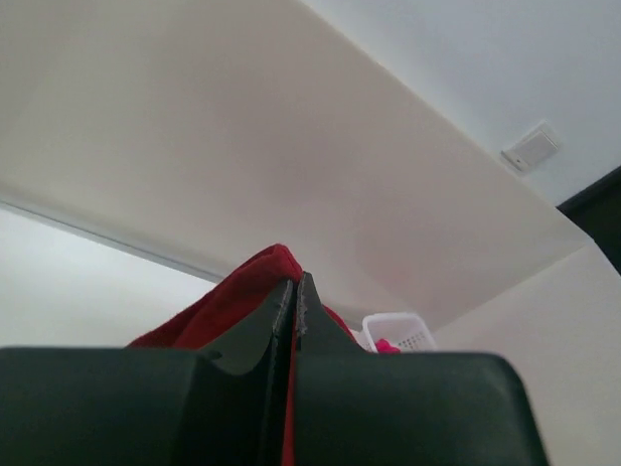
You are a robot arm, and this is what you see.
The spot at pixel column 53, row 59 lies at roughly 505mm from the camera.
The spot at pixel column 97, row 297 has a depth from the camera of 664mm.
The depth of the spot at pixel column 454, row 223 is 799mm.
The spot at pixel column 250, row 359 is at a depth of 70mm.
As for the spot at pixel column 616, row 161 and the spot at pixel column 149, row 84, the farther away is the spot at pixel column 616, row 161.
